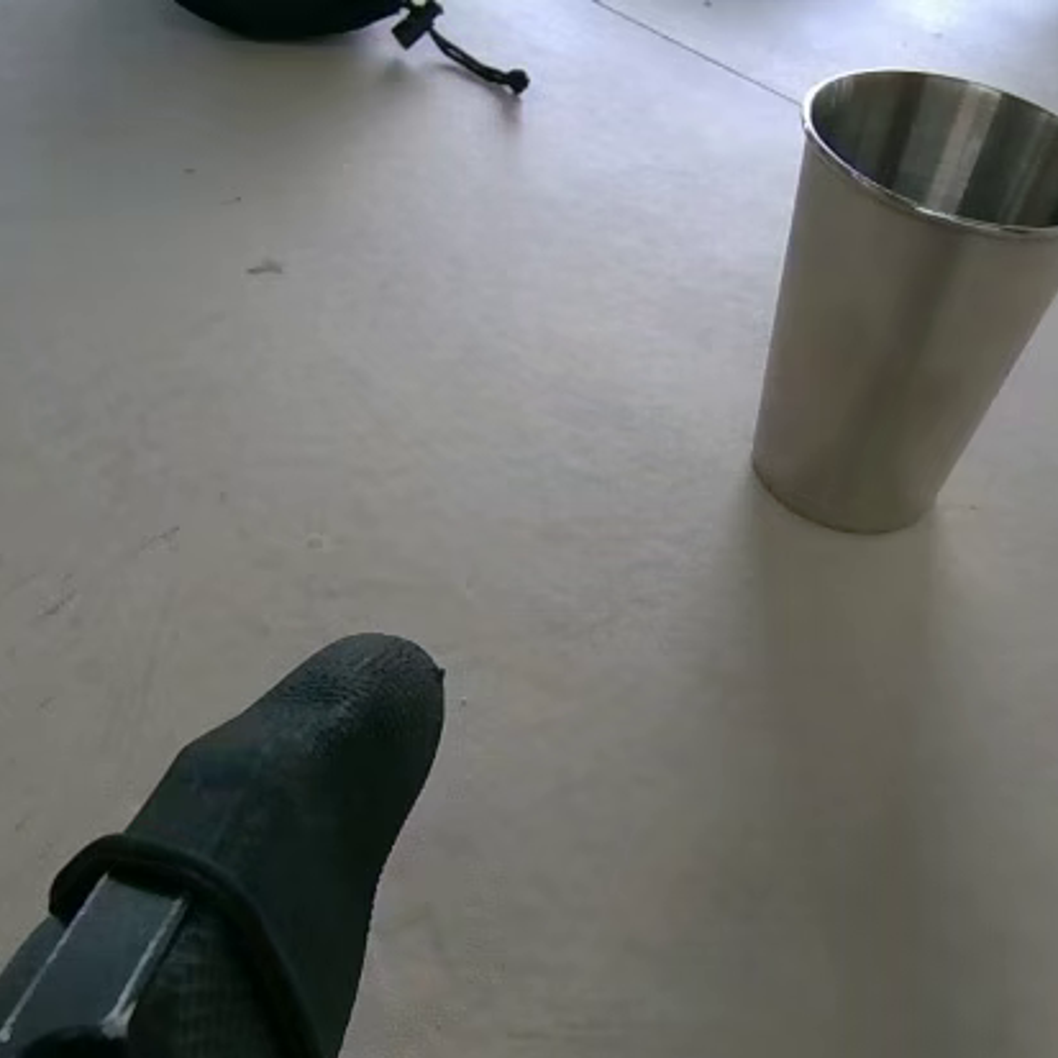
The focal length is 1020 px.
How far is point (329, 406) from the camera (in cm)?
22.5
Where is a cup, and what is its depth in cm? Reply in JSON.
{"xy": [933, 298], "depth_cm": 18.4}
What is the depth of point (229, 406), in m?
0.221
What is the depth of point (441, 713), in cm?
10.4
